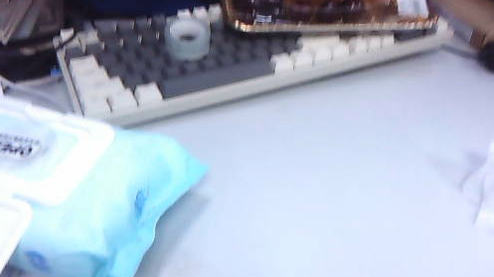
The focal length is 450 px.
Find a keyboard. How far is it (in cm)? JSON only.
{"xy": [124, 80], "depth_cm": 43.3}
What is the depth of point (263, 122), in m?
0.45
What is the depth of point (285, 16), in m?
0.49
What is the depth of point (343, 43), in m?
0.50
